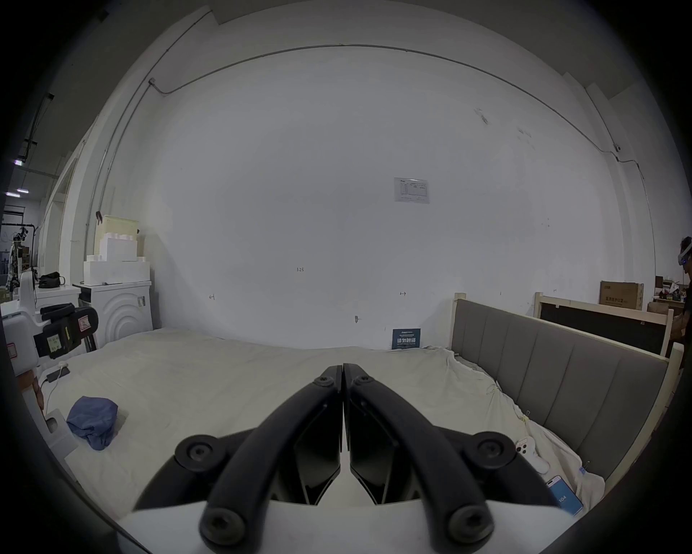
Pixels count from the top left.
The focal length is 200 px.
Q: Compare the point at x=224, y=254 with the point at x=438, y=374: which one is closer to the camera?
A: the point at x=438, y=374
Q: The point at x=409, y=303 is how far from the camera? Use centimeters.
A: 118.5 cm
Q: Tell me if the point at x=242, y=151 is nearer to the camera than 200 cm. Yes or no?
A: yes
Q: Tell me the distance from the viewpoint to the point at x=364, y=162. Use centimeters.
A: 116.4 cm
